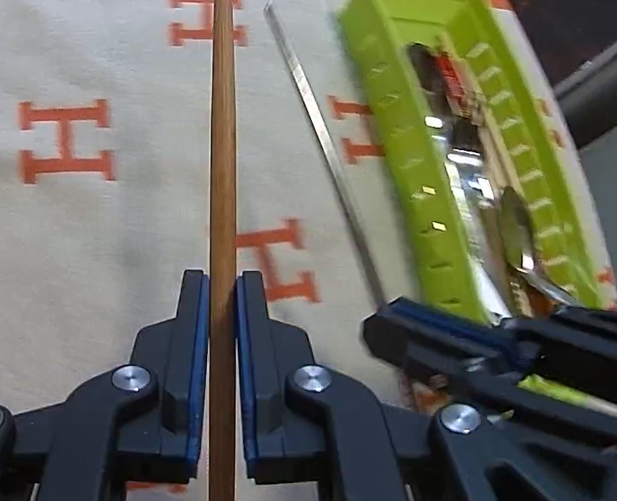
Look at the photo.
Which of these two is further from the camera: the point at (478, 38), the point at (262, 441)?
the point at (478, 38)
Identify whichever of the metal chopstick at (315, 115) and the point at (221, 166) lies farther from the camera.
the metal chopstick at (315, 115)
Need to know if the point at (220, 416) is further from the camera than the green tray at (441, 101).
no
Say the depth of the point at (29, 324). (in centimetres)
17.5 cm
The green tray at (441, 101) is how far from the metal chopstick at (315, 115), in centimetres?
8.0 cm
